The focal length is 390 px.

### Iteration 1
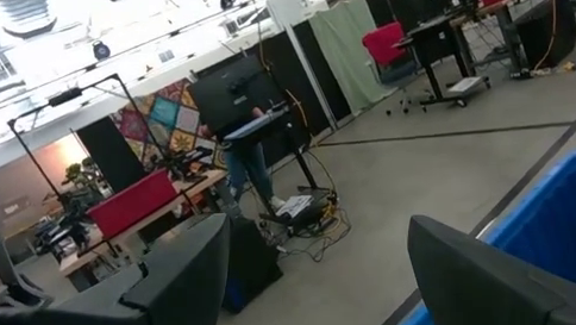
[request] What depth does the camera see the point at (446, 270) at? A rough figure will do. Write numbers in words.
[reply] Eighty-seven millimetres.
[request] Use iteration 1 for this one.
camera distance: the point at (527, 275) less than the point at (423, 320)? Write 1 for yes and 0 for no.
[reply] 1
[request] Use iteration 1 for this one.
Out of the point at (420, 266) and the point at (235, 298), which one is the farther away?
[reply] The point at (235, 298).

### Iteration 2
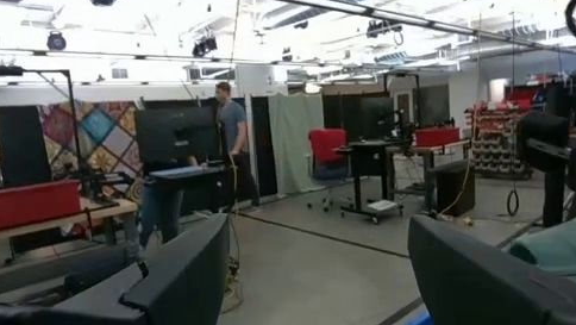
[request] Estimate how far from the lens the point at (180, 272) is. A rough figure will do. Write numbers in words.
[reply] Seventy-one millimetres.
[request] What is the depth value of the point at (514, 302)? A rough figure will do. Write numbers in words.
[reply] Sixty-five millimetres.
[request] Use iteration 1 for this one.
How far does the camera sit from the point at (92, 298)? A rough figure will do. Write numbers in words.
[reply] Sixty-two millimetres.
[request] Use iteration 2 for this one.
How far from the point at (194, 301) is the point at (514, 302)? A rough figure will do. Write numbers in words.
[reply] Fifty-eight millimetres.
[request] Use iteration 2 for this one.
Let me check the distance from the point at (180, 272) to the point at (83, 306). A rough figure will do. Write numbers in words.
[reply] Seventeen millimetres.
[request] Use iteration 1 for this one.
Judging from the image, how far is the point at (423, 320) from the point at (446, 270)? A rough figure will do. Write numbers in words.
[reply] Three hundred twenty-eight millimetres.
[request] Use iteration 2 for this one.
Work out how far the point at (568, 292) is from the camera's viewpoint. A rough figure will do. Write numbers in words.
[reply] Sixty-four millimetres.
